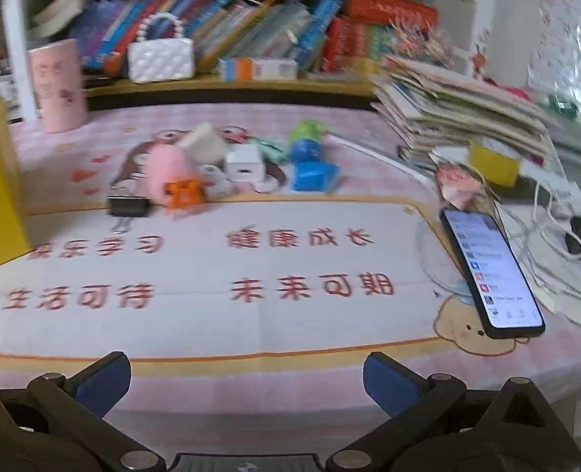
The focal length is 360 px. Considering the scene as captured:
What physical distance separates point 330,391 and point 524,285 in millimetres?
237

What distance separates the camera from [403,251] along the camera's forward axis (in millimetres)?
350

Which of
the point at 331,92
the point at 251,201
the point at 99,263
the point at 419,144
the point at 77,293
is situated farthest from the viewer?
the point at 331,92

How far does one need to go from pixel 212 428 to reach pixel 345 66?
31.22 inches

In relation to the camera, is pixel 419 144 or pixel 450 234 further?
pixel 419 144

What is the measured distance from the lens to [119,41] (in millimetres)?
627

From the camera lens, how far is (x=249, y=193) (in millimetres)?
402

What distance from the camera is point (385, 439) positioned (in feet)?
0.20

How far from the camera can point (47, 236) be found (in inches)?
12.24

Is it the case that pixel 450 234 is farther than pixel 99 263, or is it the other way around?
pixel 450 234

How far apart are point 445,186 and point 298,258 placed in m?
0.24

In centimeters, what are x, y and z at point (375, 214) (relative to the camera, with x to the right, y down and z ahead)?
(9.5, -2.5, 39.7)

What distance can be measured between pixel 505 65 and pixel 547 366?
3.690ft

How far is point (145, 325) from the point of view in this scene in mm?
245

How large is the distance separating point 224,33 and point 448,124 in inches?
18.59

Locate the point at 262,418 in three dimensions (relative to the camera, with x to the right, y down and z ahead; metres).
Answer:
(-0.015, 0.112, 0.202)

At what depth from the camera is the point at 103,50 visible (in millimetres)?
631

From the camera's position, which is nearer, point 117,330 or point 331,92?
point 117,330

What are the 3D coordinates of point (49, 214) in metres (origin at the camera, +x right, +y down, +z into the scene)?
(-0.267, -0.030, 0.340)

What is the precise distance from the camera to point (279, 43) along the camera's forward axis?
696mm

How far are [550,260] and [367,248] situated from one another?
0.798 feet

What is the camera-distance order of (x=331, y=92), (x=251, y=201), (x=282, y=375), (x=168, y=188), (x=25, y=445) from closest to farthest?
(x=25, y=445) → (x=282, y=375) → (x=168, y=188) → (x=251, y=201) → (x=331, y=92)

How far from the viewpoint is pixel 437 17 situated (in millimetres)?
696
